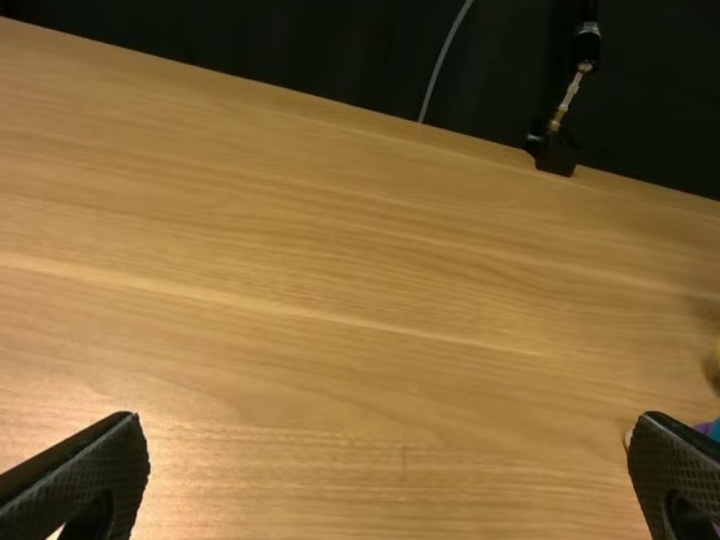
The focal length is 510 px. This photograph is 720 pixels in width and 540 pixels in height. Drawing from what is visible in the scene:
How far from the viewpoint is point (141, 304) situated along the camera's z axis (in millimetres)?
288

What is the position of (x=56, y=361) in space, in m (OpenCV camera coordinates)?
(-0.146, 0.044, 0.248)

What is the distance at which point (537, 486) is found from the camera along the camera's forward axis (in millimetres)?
257

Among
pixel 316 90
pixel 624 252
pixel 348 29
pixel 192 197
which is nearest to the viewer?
pixel 192 197

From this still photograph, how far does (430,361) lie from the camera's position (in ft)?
1.01

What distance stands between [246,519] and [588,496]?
0.17 meters

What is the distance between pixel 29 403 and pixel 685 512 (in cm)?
25.2

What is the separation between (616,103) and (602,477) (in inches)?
22.65

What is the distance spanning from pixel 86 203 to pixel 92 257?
0.06m

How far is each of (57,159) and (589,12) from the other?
0.56 m

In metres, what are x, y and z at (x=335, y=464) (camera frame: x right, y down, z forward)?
(-0.011, 0.092, 0.241)

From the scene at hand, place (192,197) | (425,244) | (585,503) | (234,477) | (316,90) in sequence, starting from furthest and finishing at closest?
(316,90)
(425,244)
(192,197)
(585,503)
(234,477)

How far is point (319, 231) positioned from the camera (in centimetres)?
38.2

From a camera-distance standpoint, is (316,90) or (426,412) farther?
(316,90)

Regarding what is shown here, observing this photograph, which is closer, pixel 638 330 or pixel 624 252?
pixel 638 330

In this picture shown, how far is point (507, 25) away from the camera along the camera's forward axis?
23.55 inches

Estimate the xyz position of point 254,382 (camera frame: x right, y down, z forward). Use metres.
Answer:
(-0.055, 0.058, 0.265)

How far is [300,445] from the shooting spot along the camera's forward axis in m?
0.24

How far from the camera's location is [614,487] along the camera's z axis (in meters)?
0.27

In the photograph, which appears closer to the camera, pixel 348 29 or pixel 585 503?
pixel 585 503

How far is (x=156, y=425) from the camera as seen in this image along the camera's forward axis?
0.23 meters

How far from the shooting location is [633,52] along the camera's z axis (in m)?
0.64
